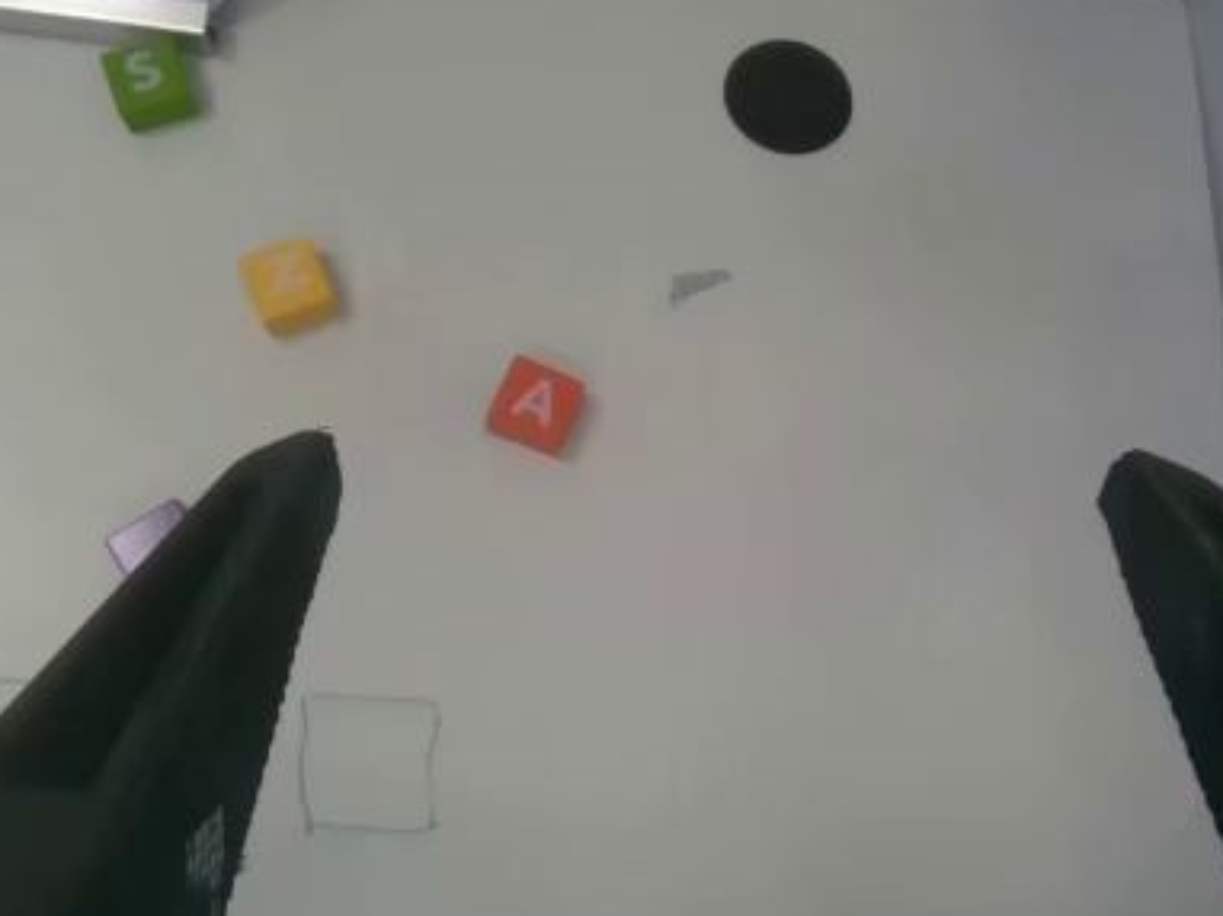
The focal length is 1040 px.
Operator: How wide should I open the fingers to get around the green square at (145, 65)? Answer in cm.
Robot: 3.1 cm or so.
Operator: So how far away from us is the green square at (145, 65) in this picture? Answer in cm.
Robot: 42.3 cm.
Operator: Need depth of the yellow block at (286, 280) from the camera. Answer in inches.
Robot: Around 16.0 in.
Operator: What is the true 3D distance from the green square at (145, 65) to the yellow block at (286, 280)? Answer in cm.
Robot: It's about 11.3 cm.
